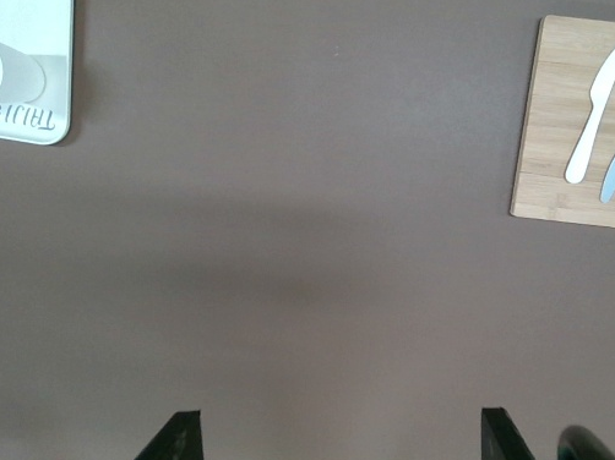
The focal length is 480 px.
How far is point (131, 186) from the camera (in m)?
0.608
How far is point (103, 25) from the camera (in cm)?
57.0
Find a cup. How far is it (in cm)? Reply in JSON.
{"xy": [11, 77], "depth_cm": 52.7}
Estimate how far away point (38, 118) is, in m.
0.586
